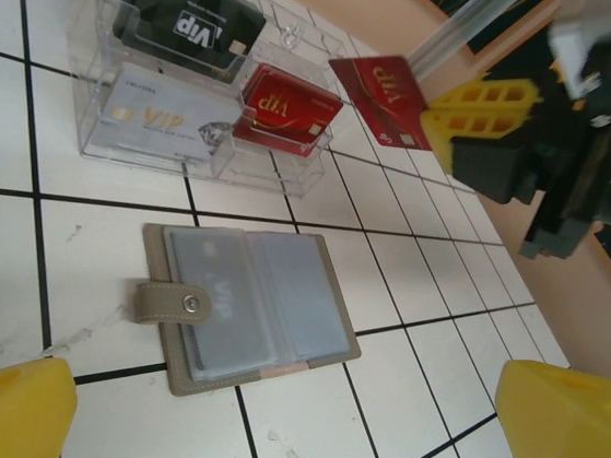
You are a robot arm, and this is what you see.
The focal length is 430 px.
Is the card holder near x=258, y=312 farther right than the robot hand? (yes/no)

No

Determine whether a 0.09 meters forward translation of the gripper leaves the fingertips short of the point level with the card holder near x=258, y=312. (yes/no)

Yes

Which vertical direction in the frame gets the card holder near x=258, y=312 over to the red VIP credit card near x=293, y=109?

Up

